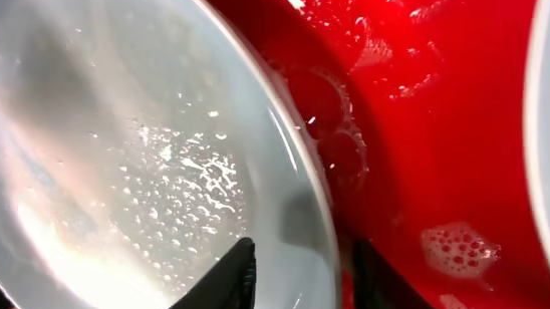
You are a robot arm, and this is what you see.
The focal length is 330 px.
To bring the plate at (107, 156) to the tray at (438, 104), should the robot move it toward the left or the right side of the image?
a: right b: left
a

On screen, relative to the tray at (438, 104), is the plate at (107, 156) up or down?
a: up b: down
b

To end up at the tray at (438, 104), does the plate at (107, 156) have to move farther from the camera or closer to it?
a: closer b: farther
a

